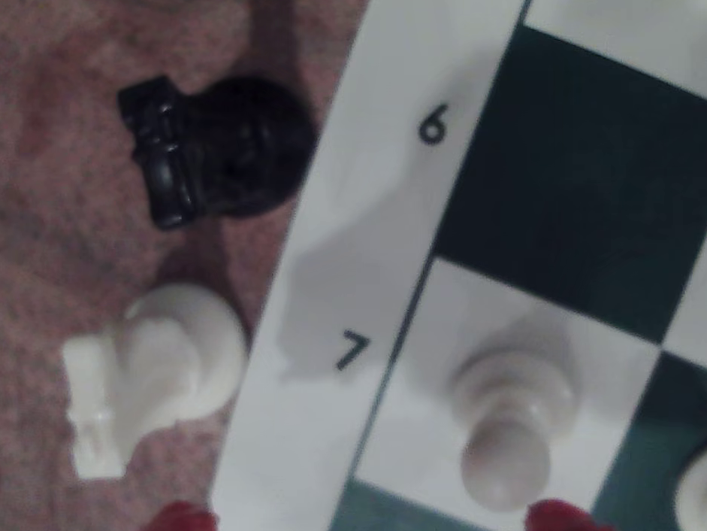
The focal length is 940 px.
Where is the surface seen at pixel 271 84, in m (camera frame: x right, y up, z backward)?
(-0.013, 0.028, -0.138)

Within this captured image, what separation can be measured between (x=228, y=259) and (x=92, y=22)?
0.154ft

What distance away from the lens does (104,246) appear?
149mm

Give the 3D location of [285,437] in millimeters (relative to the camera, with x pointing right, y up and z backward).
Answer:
(-11, -27, -146)

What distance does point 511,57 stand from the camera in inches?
5.14

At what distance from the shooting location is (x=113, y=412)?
11.4 cm

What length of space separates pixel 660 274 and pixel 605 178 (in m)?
0.02

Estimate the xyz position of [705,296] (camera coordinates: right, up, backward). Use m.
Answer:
(0.052, -0.004, -0.130)

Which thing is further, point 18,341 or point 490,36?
point 18,341

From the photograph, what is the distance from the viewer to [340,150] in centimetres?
13.8

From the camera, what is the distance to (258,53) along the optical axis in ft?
0.46

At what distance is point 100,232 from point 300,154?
0.04 m

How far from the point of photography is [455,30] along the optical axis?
0.431 feet

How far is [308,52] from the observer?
137mm

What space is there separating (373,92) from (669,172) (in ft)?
0.15

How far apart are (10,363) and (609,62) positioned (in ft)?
0.37

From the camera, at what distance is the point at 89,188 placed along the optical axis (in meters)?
0.15

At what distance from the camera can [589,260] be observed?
13.3cm

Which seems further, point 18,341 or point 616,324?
point 18,341

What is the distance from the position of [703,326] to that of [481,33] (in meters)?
0.05
